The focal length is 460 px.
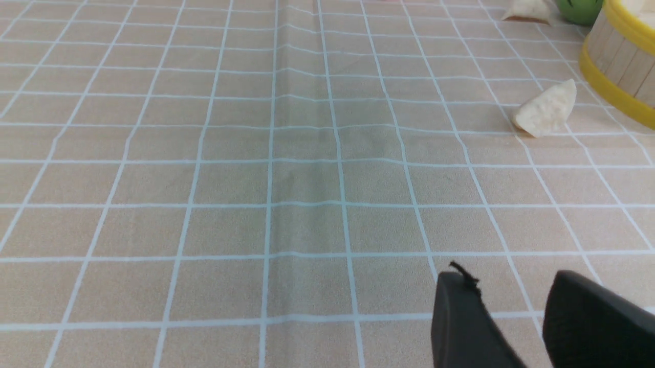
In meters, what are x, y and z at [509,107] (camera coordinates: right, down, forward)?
(0.151, -0.069, 0.390)

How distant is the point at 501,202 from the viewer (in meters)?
0.307

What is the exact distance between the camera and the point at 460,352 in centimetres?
7.7

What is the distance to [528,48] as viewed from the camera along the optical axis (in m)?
0.472

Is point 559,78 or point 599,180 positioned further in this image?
point 559,78

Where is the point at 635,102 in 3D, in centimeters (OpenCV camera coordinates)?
(25.5, -7.3, 38.6)

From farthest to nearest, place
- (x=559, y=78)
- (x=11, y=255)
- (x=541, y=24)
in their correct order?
(x=541, y=24), (x=559, y=78), (x=11, y=255)

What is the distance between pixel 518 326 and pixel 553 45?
35.1 centimetres

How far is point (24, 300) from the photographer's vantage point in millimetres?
230

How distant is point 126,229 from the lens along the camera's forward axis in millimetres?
267

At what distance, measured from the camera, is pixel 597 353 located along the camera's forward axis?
0.318 ft

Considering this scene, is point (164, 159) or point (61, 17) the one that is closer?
point (164, 159)

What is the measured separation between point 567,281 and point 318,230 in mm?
180

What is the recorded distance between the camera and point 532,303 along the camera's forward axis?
0.252 m

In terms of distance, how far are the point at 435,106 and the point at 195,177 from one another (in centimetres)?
20.3

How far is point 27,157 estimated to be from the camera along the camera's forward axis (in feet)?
0.994

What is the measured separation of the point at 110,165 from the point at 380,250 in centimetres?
18.3

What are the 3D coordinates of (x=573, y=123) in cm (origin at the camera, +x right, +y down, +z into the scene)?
(19.9, -5.4, 38.1)

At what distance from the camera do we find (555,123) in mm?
374

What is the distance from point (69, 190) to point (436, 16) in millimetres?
405

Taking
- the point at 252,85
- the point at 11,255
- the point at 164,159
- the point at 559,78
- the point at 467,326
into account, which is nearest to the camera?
the point at 467,326

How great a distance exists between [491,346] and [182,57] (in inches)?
15.39

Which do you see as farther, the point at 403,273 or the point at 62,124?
the point at 62,124
